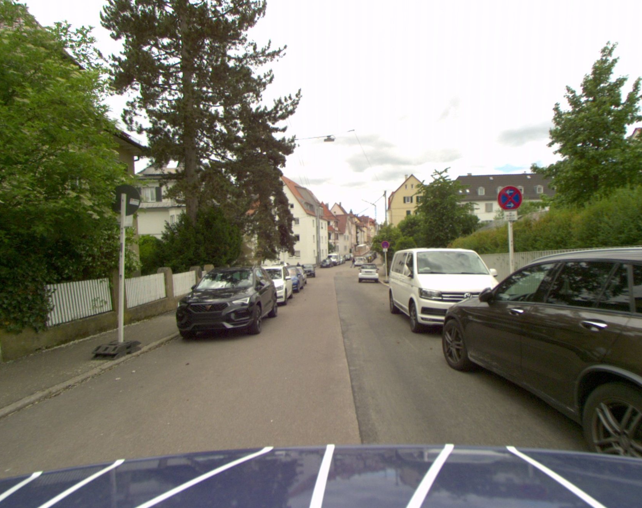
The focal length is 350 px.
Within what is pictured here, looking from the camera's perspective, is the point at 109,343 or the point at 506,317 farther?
the point at 109,343

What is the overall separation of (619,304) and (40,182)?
8644 mm

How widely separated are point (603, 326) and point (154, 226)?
40057 millimetres

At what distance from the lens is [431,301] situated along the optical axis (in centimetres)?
715

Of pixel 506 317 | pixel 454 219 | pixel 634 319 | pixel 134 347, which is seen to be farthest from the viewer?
pixel 454 219

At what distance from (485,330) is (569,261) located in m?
6.29

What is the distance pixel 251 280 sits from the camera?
987 centimetres

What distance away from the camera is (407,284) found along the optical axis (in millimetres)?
8412

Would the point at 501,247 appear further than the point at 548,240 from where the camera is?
Yes

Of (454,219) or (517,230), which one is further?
(454,219)

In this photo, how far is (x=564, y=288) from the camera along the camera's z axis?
9.97 ft

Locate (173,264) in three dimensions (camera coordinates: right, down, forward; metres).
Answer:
(-6.75, 0.53, 16.42)

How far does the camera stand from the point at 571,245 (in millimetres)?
8693

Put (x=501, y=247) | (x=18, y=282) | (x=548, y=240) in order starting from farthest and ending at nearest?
(x=501, y=247), (x=548, y=240), (x=18, y=282)

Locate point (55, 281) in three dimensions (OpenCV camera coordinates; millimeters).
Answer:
(-6409, 674, 8709)

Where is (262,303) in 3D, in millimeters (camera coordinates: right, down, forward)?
(-1485, 1271, 9004)

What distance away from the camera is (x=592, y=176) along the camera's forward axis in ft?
44.2

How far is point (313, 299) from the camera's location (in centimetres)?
1666

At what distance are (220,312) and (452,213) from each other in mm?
37728

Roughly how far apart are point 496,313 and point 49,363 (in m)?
7.59

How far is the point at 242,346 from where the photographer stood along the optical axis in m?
7.61

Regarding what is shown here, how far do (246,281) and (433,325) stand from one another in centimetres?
531

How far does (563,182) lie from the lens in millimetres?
14258
